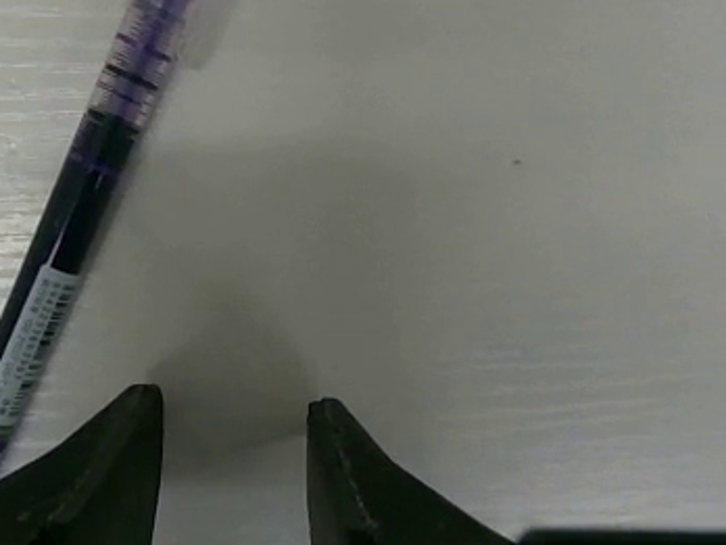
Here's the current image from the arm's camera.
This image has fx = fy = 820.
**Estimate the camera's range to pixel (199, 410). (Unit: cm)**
14.8

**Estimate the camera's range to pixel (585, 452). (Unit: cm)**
16.3

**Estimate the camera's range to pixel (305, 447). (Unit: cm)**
15.3

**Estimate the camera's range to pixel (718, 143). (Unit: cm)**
15.8

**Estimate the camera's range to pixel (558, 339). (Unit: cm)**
15.9

